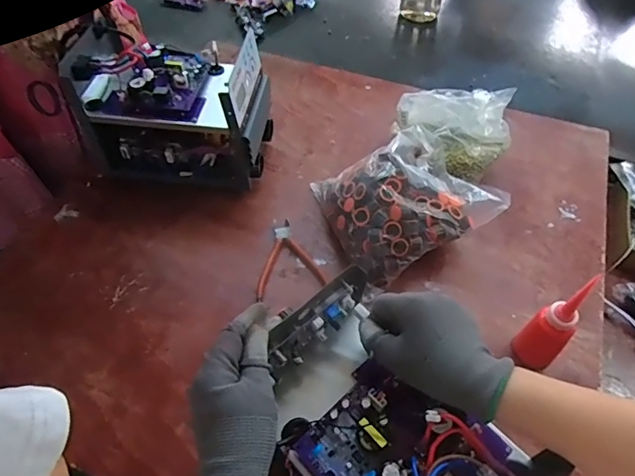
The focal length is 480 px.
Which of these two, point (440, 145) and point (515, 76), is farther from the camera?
point (515, 76)

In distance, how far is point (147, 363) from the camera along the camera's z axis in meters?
0.579

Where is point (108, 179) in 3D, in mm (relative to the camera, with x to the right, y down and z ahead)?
(-323, -91, 746)

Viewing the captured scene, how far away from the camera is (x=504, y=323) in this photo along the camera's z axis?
62.2 centimetres

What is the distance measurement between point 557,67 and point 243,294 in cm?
86.0

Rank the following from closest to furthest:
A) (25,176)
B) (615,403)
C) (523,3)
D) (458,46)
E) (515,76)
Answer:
(615,403) < (25,176) < (515,76) < (458,46) < (523,3)

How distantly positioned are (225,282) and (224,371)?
0.996 ft

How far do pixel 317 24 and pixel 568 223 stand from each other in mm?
744

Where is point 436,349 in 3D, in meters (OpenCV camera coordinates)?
(0.092, 0.086, 0.371)

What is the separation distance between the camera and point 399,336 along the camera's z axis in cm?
38.5

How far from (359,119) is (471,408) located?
60.6 cm

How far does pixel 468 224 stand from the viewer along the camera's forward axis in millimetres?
651

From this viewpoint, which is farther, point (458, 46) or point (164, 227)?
point (458, 46)

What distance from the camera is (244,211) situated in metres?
0.723

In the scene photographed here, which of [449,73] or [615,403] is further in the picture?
[449,73]

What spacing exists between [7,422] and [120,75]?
0.590m

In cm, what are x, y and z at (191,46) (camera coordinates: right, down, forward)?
(-28.4, -43.0, 108.5)

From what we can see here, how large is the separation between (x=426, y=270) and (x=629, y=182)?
0.432 m

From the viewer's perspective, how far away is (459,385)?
0.365 meters

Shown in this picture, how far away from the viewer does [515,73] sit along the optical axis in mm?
1028

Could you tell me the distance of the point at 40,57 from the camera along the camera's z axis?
701 millimetres

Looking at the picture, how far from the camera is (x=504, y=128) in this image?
0.704m

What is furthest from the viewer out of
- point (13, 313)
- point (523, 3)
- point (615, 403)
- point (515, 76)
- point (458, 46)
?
point (523, 3)
